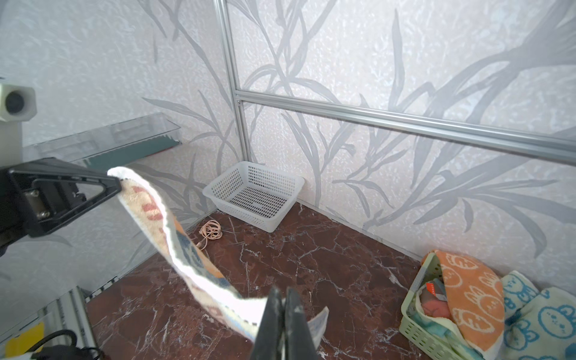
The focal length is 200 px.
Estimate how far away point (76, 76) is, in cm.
51.2
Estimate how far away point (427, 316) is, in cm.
42.0
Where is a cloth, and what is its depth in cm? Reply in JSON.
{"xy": [472, 284], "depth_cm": 45.6}
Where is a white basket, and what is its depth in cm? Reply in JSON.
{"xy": [255, 193], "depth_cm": 93.4}
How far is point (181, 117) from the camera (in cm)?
73.3
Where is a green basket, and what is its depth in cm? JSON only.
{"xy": [430, 345], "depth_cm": 42.2}
